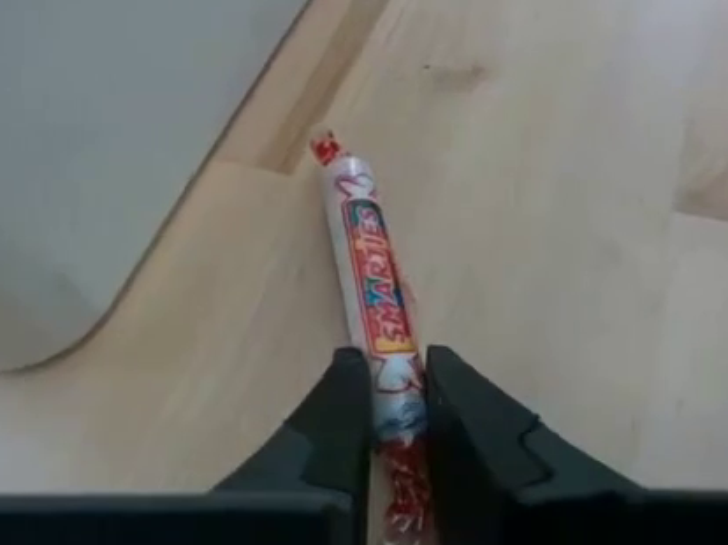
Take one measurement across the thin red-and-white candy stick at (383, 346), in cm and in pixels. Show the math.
Physical size ≈ 7.6 cm
Edges: (347, 152), (420, 543)
Size in the image = √((420 - 347)² + (543 - 152)²) = 398 px
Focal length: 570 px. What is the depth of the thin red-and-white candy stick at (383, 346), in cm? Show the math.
Distance = focal length · physical size / size in the image = 570 · 7.6 / 398 = 10.9 cm
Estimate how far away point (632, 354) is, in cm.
9.8
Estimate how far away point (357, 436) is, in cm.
7.2
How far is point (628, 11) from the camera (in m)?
0.139
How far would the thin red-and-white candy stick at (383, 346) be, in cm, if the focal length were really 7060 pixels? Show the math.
Distance = focal length · physical size / size in the image = 7060 · 7.6 / 398 = 134.8 cm
